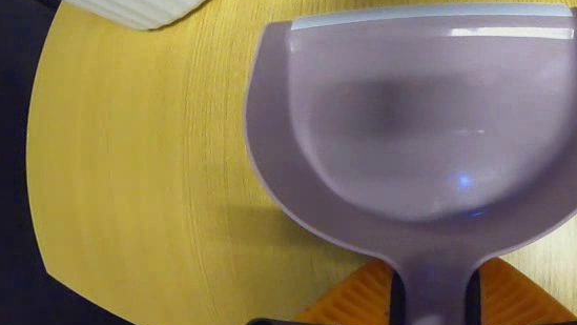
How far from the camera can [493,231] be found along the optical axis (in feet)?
0.359

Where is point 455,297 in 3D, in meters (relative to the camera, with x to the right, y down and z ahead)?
(0.054, 0.058, 0.101)

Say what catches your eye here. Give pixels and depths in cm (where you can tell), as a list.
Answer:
- pale lilac dustpan [434, 118]: 13.2 cm
- yellow wooden worktop [139, 170]

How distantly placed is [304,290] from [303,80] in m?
0.119

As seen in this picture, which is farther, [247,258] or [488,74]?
[247,258]

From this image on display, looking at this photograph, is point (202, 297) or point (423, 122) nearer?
point (423, 122)

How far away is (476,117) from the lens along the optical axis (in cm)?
12.3

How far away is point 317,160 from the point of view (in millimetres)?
156

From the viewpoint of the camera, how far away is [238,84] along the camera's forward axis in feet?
0.578

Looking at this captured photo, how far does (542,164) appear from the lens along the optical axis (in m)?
0.110

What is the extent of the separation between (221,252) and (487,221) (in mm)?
142

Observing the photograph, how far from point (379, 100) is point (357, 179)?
0.042 metres

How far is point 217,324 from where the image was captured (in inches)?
7.71

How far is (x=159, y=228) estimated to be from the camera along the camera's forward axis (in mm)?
209

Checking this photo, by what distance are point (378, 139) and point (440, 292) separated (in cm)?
7.9

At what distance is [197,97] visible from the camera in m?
0.189

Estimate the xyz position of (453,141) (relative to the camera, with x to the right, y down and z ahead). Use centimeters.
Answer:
(7.0, -1.0, 12.9)
